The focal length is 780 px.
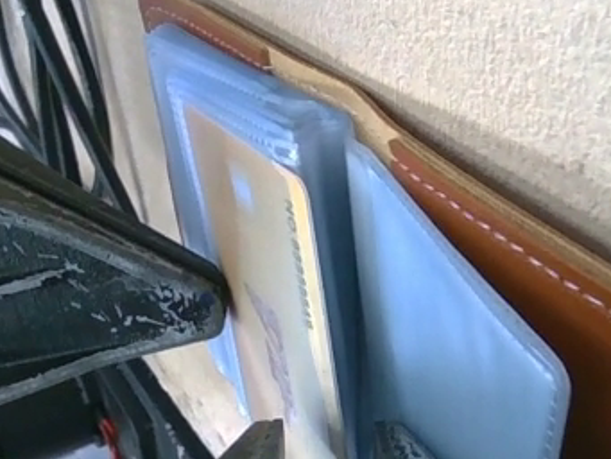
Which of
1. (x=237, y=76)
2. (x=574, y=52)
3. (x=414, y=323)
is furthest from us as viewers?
(x=237, y=76)

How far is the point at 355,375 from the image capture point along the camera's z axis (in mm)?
141

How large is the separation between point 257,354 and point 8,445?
0.300 meters

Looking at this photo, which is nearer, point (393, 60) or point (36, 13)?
point (393, 60)

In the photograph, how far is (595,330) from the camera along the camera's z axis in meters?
0.087

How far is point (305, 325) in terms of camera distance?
0.473 ft

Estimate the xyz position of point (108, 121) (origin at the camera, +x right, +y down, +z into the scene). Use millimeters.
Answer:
(-70, -38, 286)

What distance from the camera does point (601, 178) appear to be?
88mm

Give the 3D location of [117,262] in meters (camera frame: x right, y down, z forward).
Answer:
(-0.039, 0.007, 0.165)

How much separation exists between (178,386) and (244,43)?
19.7 centimetres

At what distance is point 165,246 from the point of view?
6.86 inches

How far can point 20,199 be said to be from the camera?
15.9 centimetres

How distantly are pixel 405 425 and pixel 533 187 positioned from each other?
52mm

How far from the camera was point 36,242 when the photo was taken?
16.3 centimetres

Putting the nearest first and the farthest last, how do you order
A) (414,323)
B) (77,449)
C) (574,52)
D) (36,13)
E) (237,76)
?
(574,52), (414,323), (237,76), (36,13), (77,449)

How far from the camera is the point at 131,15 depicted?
22.7 centimetres

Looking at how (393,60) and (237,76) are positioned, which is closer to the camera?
(393,60)

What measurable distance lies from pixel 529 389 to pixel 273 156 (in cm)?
6.2

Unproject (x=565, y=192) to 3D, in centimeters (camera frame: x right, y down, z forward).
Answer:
(3.2, -0.4, 9.4)

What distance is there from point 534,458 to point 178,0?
0.125 metres

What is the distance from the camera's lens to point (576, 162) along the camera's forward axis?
0.299 ft

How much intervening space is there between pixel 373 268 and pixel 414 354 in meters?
0.016

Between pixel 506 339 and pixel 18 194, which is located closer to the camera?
pixel 506 339
